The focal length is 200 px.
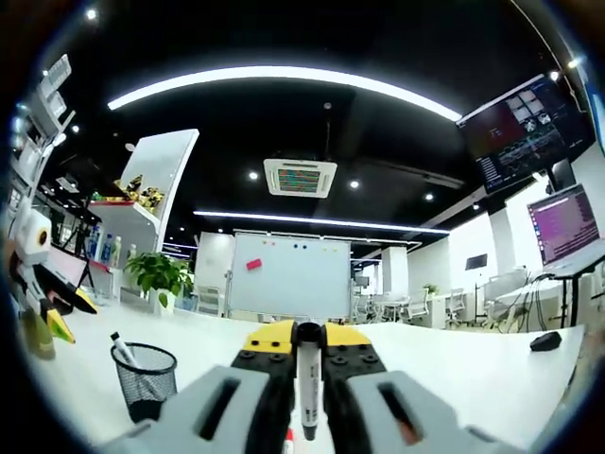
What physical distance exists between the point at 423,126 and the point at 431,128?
135 mm

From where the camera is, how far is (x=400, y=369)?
13.75 inches

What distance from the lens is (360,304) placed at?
5.065 meters

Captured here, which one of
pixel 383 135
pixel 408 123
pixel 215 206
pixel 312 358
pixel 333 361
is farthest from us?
pixel 215 206

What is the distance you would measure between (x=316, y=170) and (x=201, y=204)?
3355 millimetres

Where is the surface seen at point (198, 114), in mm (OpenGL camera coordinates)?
(-1631, 1623, -2205)

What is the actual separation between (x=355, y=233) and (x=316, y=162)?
12.000ft

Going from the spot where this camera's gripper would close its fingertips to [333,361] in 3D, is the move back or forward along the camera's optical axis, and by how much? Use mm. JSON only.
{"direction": "back", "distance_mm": 64}

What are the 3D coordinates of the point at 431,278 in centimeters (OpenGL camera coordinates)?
(385.4, -165.4, -545.1)

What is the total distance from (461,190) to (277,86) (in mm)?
4192

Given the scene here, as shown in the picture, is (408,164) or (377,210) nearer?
(408,164)

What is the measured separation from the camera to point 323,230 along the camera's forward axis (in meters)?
5.580

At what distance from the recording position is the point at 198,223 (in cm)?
523.2

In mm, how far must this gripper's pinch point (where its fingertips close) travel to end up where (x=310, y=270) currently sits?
1324

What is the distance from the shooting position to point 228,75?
1.267m

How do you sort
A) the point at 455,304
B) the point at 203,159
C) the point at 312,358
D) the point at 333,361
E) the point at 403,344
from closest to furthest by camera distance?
the point at 333,361, the point at 312,358, the point at 403,344, the point at 203,159, the point at 455,304

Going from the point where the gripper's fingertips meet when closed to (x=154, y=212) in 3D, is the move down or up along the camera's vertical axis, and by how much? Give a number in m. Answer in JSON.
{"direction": "up", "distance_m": 0.155}

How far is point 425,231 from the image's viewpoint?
4.983 meters

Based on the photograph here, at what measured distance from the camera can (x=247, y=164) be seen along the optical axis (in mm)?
3241

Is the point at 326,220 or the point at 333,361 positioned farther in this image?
the point at 326,220

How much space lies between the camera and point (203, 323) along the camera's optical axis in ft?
2.444

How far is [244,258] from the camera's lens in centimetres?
139.6

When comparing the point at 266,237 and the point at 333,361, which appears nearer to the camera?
the point at 333,361

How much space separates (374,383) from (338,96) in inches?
104.52

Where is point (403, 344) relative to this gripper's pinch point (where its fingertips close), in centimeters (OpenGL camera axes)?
(30.8, -35.6, -42.8)

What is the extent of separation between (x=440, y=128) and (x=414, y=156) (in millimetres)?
737

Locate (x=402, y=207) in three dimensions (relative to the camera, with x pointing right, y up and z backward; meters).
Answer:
(2.169, 0.472, -4.438)
